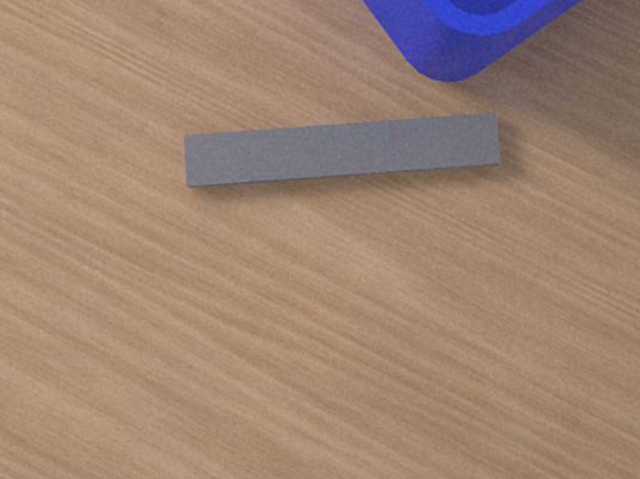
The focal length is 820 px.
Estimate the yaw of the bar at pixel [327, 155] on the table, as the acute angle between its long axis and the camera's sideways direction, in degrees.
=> 4
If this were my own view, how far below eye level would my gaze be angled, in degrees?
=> 88
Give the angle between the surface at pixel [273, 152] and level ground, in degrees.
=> 0
